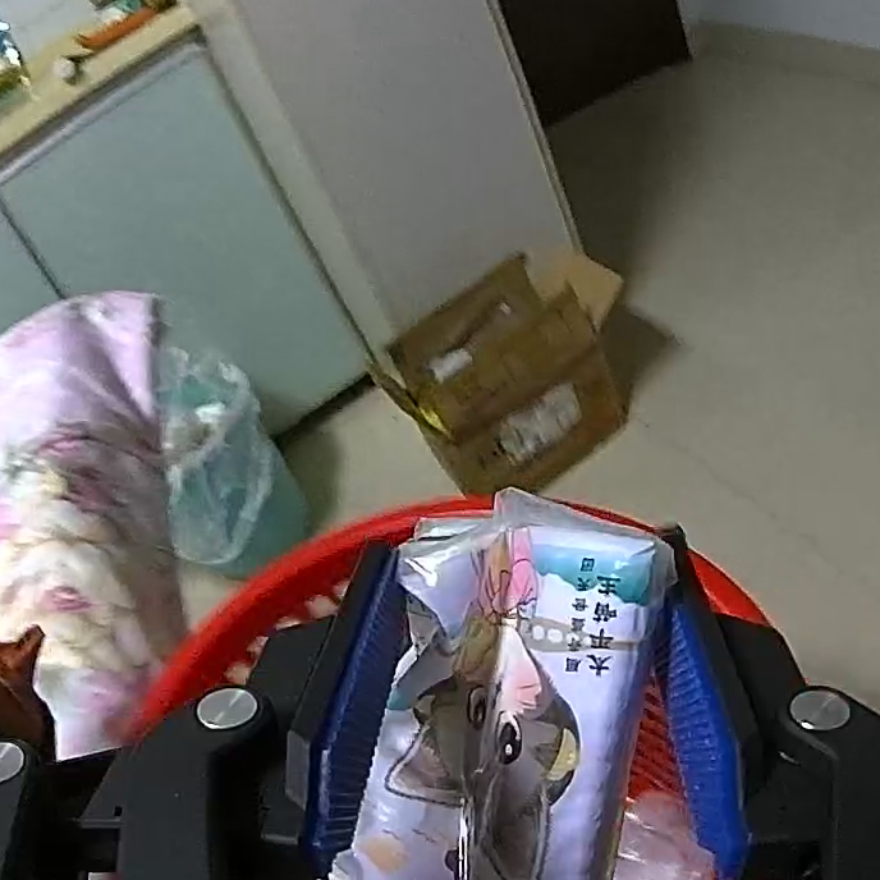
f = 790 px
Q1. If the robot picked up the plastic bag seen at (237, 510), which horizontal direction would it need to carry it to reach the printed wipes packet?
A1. right

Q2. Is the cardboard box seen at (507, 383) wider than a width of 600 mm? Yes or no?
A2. no

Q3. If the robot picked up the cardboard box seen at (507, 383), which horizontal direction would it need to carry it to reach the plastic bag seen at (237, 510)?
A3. left

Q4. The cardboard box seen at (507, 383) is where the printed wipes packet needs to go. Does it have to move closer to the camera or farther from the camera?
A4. farther

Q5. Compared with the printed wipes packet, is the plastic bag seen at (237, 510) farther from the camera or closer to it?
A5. farther

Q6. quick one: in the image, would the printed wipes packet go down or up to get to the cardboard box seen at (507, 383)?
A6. up

